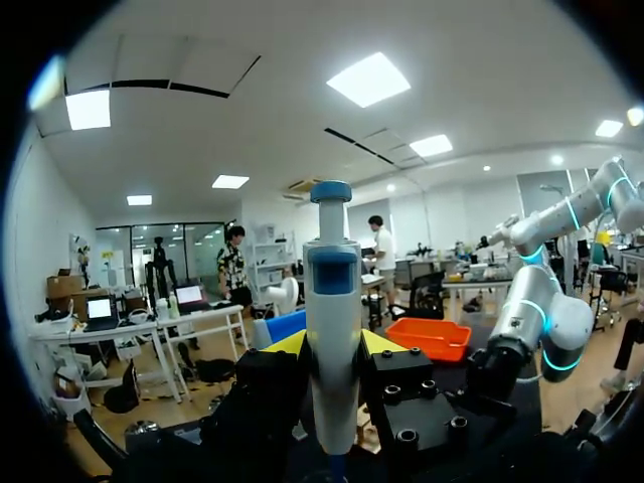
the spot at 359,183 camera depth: 4.58 m
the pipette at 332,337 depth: 0.08 m
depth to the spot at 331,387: 0.08 m
